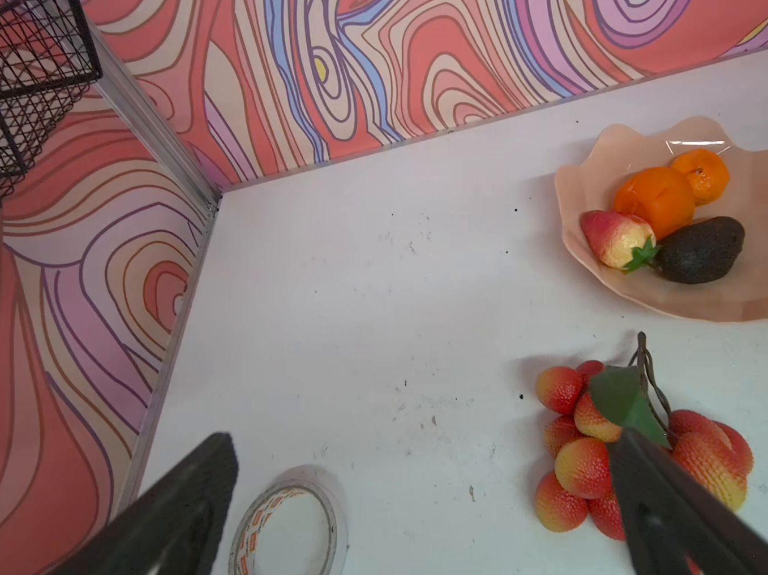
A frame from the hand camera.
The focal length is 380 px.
Operator: In the camera's view, shifting the gripper which way, left or right, would widen the sideways gap to the tape roll?
Robot: Right
Operator: With a barrier placed midway between the dark avocado and the tape roll, which side of it in the image, right or left, would the arm reach to grab the tape roll?
Robot: Left
Operator: Suppose the dark avocado stays put and the gripper edges left from the camera's view. Does the gap between them shrink?
Robot: No
